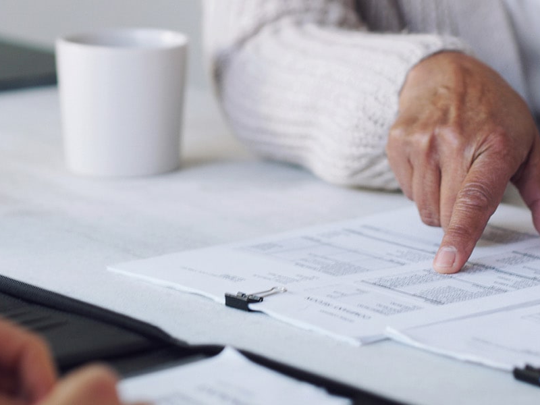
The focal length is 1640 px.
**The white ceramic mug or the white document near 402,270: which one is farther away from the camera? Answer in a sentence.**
Looking at the white ceramic mug and the white document near 402,270, the one further back is the white ceramic mug.

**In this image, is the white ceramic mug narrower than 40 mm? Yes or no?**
no

